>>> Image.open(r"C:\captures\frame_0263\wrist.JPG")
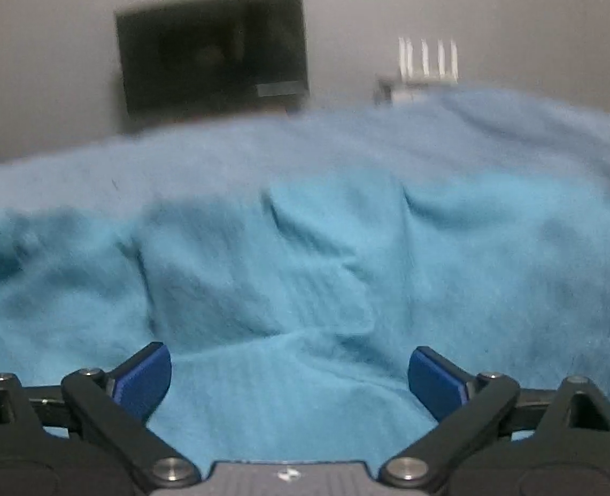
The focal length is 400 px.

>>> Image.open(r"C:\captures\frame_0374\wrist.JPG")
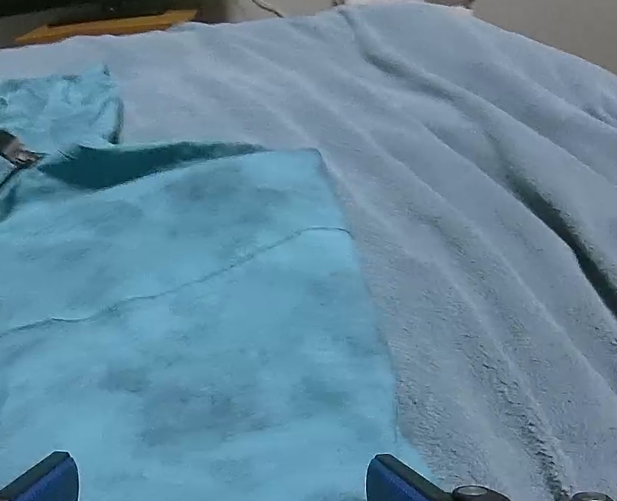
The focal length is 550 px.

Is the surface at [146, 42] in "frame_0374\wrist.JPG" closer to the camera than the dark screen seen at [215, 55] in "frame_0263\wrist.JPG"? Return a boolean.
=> true
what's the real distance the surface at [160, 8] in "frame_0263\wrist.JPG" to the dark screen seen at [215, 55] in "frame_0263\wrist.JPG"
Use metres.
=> approximately 0.34 meters
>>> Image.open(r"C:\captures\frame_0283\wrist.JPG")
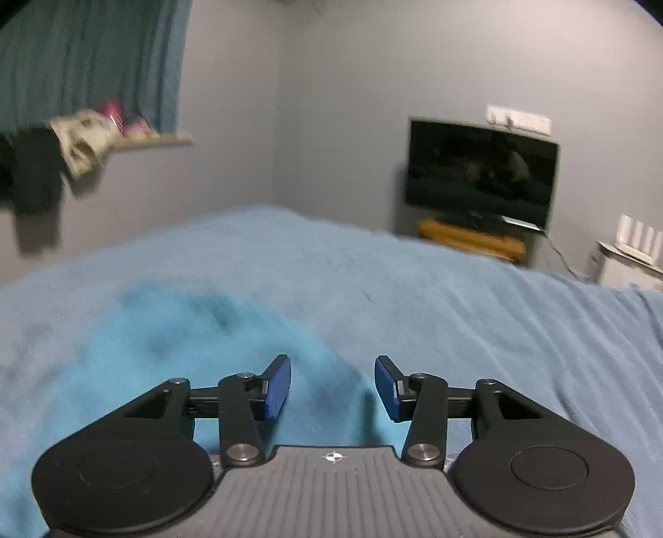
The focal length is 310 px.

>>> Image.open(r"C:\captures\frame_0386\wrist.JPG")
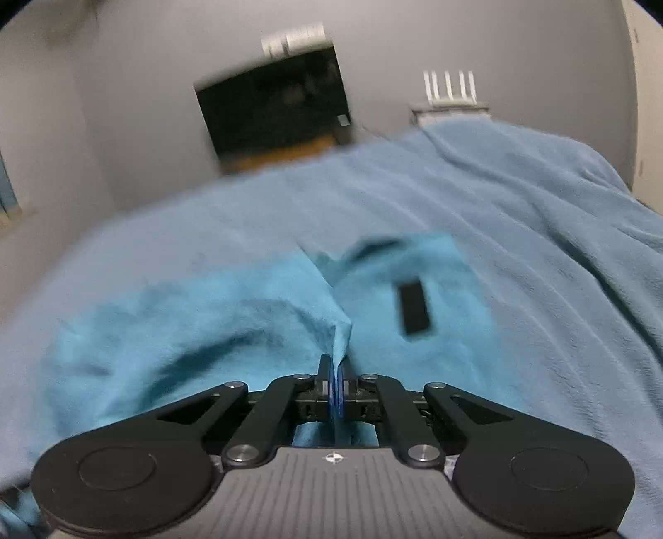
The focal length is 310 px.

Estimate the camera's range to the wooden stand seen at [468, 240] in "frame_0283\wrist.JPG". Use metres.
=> approximately 1.48 meters
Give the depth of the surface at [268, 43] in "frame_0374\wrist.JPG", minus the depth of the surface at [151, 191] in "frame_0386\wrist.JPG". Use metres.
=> -1.32 meters
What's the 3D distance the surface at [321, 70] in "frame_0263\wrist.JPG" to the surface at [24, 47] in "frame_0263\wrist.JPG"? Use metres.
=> approximately 1.65 meters
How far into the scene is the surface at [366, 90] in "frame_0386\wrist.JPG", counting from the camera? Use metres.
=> approximately 1.52 meters
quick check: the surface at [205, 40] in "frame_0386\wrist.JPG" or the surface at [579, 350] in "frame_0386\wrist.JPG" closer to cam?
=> the surface at [579, 350] in "frame_0386\wrist.JPG"
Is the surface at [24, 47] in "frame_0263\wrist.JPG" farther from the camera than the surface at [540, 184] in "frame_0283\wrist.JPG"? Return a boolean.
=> true
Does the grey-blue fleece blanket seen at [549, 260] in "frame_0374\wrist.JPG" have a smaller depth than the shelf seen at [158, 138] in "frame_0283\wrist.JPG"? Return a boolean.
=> true
